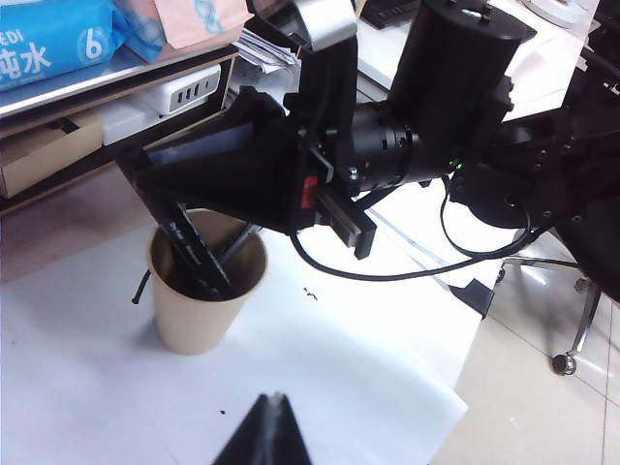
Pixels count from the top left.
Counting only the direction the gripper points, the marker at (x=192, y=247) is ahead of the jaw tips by 15.6 cm.
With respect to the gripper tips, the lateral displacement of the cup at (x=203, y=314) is 6.4 cm to the left.
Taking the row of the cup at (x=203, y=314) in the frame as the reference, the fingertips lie below it.
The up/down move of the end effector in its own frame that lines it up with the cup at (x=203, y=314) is 9.8 cm down.
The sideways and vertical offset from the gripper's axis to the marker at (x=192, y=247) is 6.6 cm to the left and 5.3 cm down.
